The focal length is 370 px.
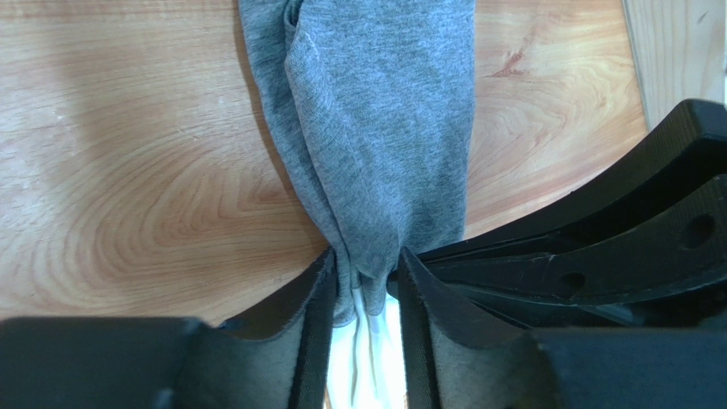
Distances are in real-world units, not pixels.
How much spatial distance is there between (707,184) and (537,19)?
0.14 meters

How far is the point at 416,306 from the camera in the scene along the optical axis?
91mm

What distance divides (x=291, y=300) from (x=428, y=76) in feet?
0.33

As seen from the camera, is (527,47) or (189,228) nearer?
(189,228)

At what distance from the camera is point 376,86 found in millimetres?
134

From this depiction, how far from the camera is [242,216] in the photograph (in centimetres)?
12.6

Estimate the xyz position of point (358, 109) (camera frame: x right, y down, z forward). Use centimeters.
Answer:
(-0.4, -3.5, 13.1)

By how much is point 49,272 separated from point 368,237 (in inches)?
3.82

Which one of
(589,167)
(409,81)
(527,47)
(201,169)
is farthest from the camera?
(589,167)

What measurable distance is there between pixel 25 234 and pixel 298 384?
0.09 meters

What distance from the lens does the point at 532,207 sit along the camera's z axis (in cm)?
23.5

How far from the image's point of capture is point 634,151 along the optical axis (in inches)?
4.41

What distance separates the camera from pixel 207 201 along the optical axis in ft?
0.39

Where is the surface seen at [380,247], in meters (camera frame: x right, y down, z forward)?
(0.005, 0.016, 0.147)

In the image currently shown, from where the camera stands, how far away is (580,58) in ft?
0.72

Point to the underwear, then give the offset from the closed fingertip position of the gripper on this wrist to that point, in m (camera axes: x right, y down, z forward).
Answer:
(375,128), offset (0.003, -0.048, -0.013)

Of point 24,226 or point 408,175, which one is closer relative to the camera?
point 24,226

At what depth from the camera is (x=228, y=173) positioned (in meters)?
0.12
